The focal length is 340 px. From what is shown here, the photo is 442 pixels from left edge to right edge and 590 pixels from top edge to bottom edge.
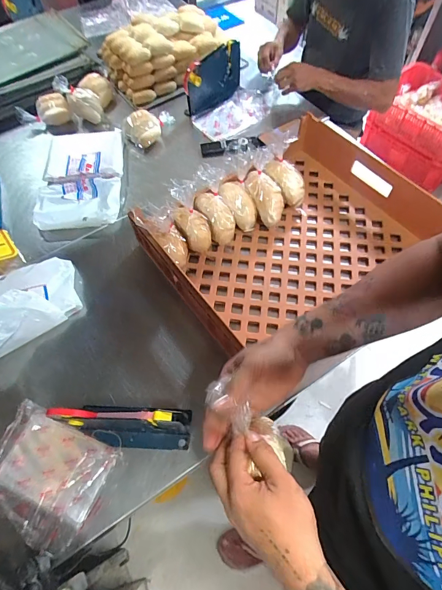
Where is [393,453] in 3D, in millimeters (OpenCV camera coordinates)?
(149, 137, 295)

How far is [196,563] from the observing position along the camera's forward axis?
3.616 ft

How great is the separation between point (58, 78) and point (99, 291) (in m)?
0.617

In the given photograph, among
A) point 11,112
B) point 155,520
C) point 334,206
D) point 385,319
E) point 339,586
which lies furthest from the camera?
point 155,520

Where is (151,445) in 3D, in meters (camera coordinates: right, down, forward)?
(-0.125, 0.272, 0.616)

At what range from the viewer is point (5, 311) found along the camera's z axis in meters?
0.670

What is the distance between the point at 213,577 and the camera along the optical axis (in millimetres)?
1091

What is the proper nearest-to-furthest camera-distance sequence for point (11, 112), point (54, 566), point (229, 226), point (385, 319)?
1. point (385, 319)
2. point (54, 566)
3. point (229, 226)
4. point (11, 112)

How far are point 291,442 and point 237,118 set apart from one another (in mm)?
1062

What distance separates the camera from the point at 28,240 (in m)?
0.841

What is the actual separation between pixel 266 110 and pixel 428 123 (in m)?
0.994

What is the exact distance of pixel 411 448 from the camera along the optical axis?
0.932 ft

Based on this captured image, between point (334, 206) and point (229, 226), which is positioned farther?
point (334, 206)

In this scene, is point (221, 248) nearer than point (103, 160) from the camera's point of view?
Yes

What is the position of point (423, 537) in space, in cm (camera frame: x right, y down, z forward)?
(15.3, 18.2, 25.7)

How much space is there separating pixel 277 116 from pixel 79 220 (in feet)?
2.355

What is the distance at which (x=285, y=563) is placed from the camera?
30.1 cm

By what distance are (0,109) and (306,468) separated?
1.482 metres

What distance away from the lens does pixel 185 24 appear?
1077 millimetres

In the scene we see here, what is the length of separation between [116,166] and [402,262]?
0.765 metres

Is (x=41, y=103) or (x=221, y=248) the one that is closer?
(x=221, y=248)

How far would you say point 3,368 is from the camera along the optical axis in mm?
699

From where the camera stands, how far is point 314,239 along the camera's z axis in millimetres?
814
